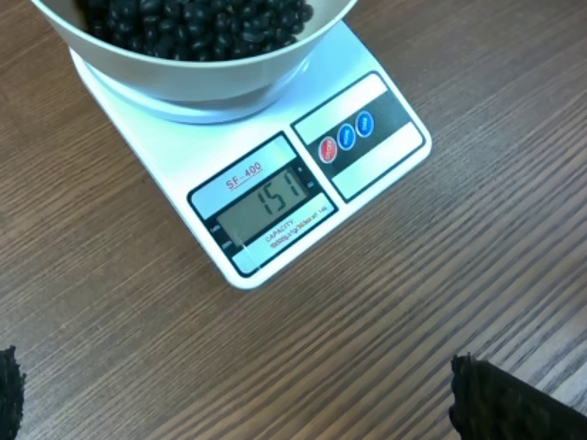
Seen from the camera, the scale located at (267, 205) lies further off than pixel (542, 435) by about 0.176 metres.
In camera coordinates, pixel (182, 85) has a depth of 0.180 metres.
In the real scene, the scale located at (267, 205) and pixel (182, 85) are separated by 0.090 metres, point to point.
The camera sees pixel (68, 243) at a depth of 0.243 metres.
The range from the camera to pixel (44, 188) is 0.247 metres.
The z-distance from the camera to pixel (13, 141) is 0.249 metres.
